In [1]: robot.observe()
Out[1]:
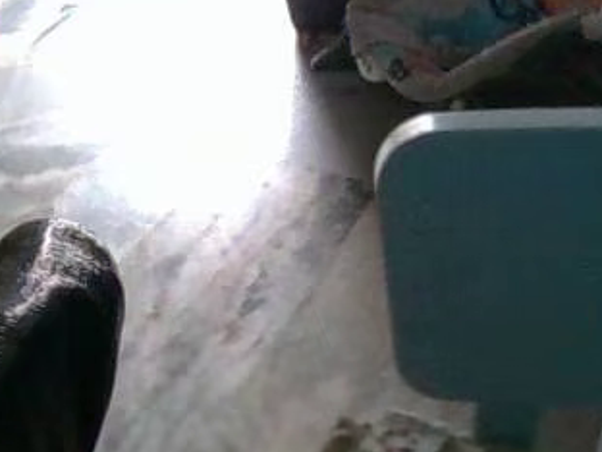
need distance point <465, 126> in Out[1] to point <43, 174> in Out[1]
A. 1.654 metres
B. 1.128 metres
B
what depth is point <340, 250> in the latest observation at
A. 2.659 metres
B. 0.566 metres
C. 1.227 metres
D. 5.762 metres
C
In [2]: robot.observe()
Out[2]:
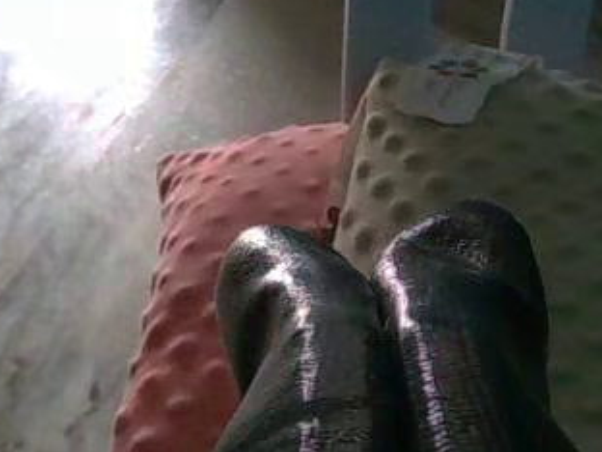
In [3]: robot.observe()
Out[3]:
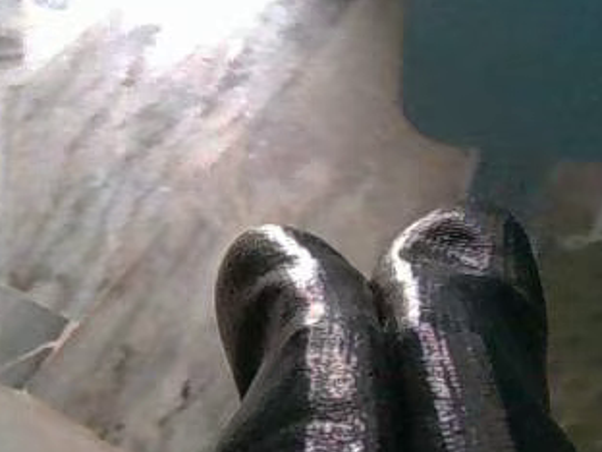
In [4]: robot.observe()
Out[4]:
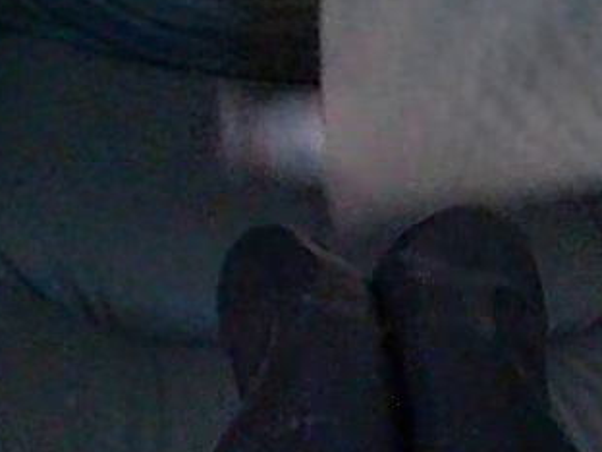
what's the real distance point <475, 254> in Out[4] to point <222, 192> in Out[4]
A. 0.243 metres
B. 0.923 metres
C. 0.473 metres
C
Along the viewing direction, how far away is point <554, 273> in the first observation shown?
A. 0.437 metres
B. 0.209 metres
A
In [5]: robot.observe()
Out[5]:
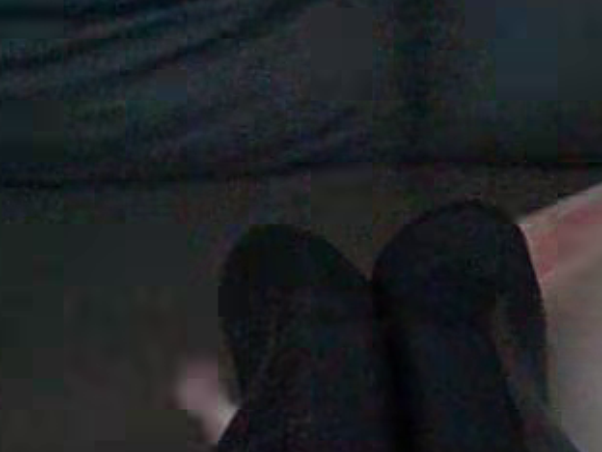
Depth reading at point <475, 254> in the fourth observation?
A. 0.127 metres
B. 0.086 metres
B
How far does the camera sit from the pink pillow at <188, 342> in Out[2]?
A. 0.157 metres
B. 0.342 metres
B
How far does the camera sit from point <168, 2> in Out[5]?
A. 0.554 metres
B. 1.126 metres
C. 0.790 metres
A
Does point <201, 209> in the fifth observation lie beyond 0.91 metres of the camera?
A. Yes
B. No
B
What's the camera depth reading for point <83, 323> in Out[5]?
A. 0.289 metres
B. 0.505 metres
B
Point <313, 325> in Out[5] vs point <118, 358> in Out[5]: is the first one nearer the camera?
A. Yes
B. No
A
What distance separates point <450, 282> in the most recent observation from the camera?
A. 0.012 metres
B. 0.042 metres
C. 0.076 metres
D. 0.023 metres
C
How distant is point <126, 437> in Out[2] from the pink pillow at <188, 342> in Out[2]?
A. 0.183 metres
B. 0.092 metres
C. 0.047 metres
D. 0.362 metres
C
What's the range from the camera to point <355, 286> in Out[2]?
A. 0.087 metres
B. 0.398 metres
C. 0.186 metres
A
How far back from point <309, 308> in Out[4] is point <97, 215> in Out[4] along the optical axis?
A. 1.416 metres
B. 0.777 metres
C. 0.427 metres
C
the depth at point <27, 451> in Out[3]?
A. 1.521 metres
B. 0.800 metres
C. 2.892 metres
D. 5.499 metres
B
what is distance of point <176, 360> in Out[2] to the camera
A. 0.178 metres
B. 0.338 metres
B
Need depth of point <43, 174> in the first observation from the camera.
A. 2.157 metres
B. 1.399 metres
B
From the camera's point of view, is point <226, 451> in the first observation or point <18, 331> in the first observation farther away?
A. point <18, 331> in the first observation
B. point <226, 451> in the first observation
B
